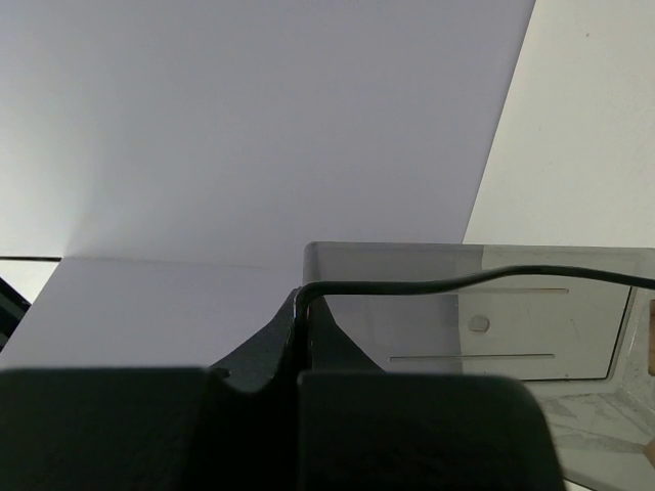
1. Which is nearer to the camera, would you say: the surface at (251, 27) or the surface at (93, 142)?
the surface at (251, 27)
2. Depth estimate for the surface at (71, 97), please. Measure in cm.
54.4 centimetres
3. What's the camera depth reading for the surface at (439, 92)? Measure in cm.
50.5 centimetres
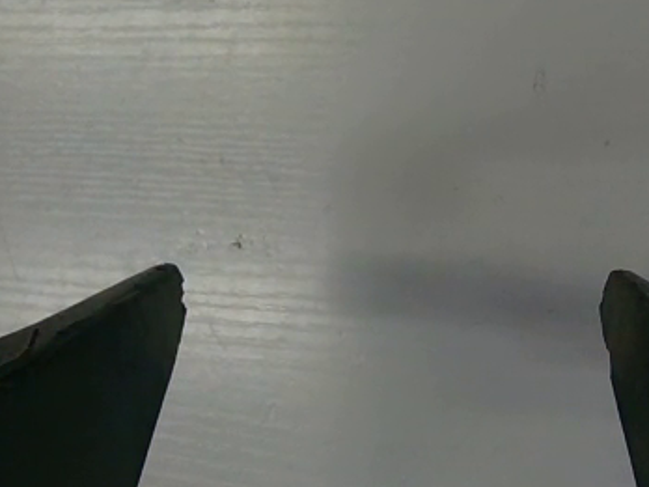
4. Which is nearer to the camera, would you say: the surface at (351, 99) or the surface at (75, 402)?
the surface at (75, 402)
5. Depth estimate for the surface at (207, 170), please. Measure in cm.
21.2 centimetres
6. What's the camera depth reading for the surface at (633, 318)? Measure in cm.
12.4 centimetres
